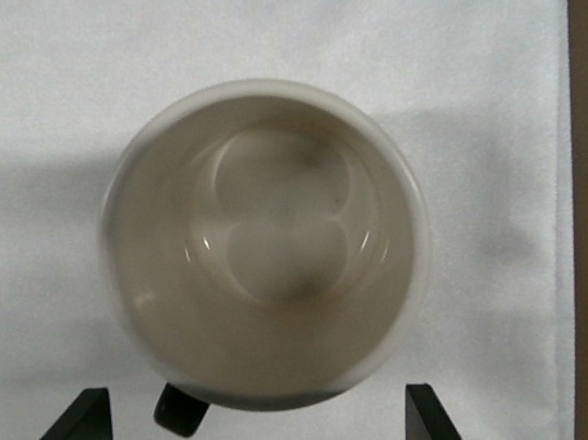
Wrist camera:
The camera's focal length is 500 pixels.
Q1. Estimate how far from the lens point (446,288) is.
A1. About 21.9 cm.

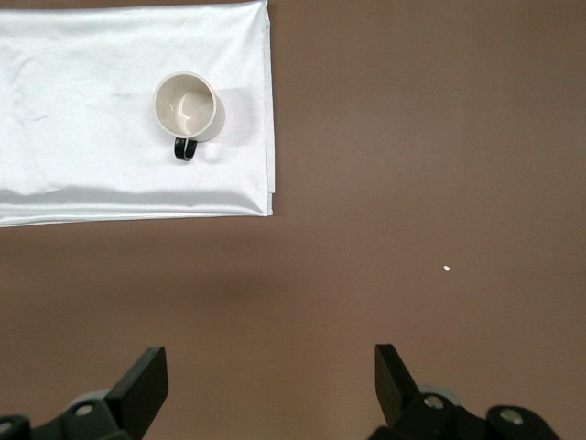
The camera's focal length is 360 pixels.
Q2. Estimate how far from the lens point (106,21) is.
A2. About 59.1 cm.

